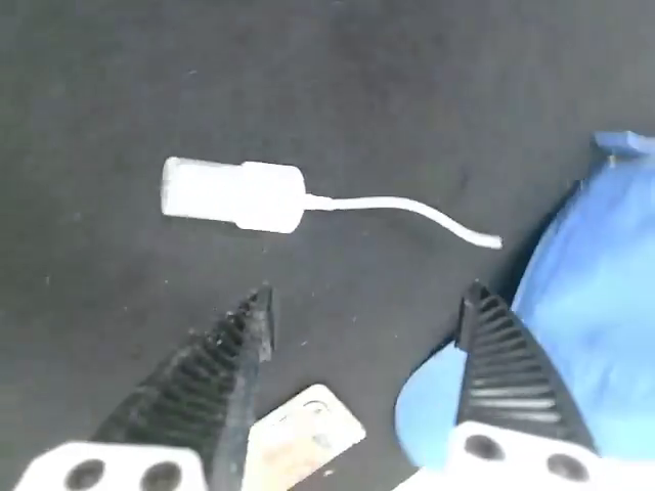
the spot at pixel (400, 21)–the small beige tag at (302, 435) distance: 0.225 metres
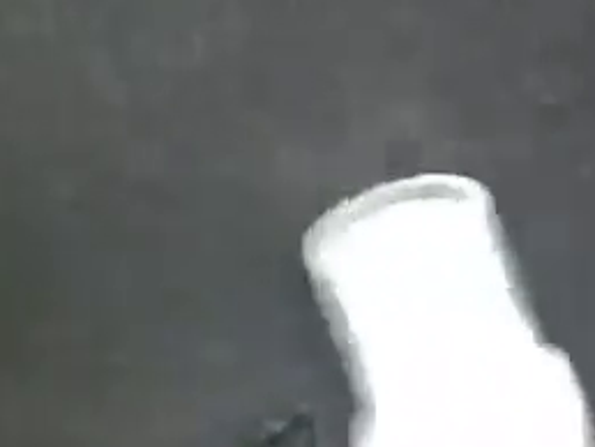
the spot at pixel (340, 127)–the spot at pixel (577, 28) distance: 0.027 metres
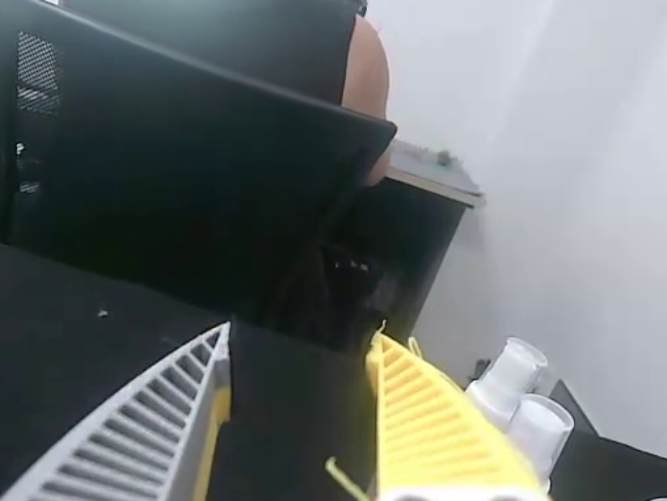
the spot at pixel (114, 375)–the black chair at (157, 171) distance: 0.322 metres
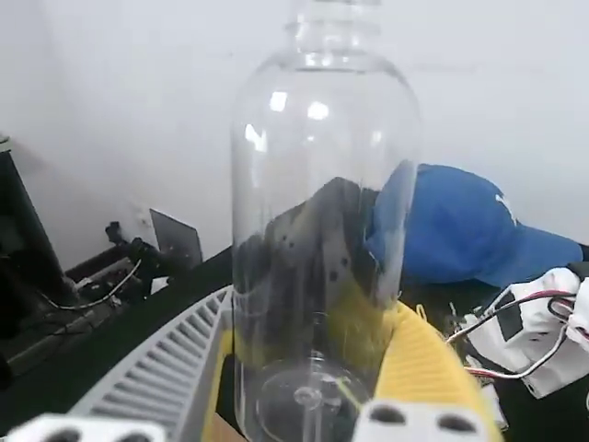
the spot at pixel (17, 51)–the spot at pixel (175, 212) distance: 0.712 metres
